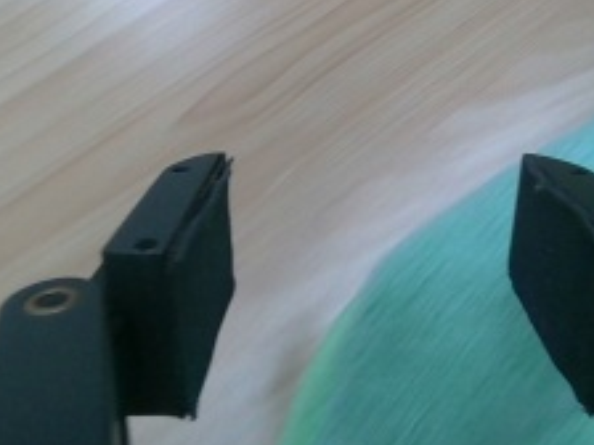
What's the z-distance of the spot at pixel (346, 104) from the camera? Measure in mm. I'd estimate 173mm.
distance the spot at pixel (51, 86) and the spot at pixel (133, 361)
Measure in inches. My estimate is 5.5in.
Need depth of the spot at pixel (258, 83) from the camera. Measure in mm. It's about 181mm away.
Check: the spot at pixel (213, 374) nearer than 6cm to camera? no
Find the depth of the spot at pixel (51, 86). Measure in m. Depth: 0.191m.
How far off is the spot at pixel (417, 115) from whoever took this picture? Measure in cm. It's 16.8cm away.
